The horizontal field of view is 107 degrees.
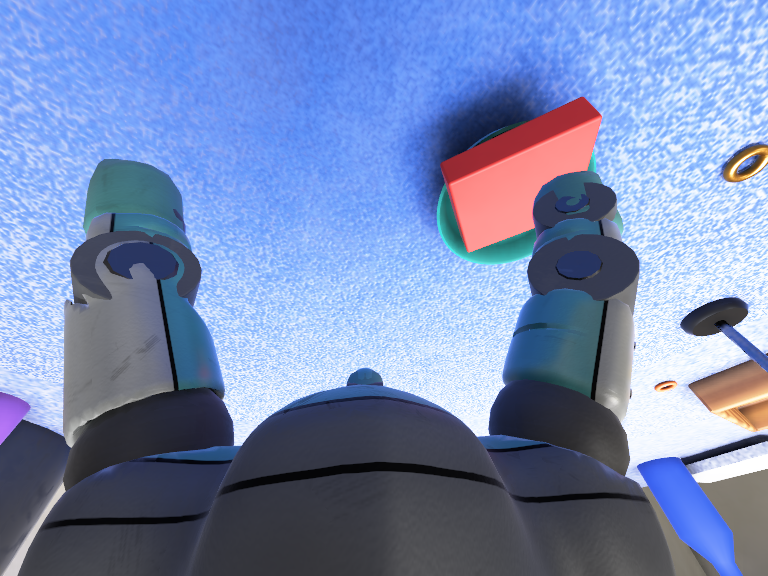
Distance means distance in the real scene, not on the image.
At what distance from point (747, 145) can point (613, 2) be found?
18.3 centimetres

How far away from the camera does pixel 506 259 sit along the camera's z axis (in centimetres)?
26.5

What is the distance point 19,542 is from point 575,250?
0.94m

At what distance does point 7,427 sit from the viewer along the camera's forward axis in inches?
17.39

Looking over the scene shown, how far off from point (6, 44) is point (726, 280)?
0.68 m

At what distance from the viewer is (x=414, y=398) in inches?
1.48

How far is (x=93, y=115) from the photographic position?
0.659 feet

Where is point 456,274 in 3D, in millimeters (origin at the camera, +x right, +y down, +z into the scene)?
(81, -15, 321)

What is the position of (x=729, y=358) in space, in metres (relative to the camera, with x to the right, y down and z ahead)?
(0.581, 0.119, 0.482)

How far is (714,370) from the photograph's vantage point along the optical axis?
0.51 m

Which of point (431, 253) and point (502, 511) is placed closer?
point (502, 511)

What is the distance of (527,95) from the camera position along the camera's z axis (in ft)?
0.68

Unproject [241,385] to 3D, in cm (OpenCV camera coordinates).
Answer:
(-23.0, 15.7, 46.3)

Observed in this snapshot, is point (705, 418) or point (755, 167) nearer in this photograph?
point (755, 167)

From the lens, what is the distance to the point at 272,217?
262 mm

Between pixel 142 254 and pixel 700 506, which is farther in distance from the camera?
pixel 700 506

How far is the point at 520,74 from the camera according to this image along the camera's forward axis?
0.20 metres

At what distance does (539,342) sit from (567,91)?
231 millimetres

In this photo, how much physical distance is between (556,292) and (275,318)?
0.34 metres

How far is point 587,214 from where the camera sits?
80 millimetres

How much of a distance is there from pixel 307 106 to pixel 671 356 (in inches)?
24.96

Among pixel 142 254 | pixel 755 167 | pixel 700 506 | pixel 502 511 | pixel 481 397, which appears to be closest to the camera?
pixel 502 511

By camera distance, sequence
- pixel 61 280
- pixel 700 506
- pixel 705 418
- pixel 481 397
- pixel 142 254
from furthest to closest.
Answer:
pixel 700 506 → pixel 705 418 → pixel 481 397 → pixel 61 280 → pixel 142 254
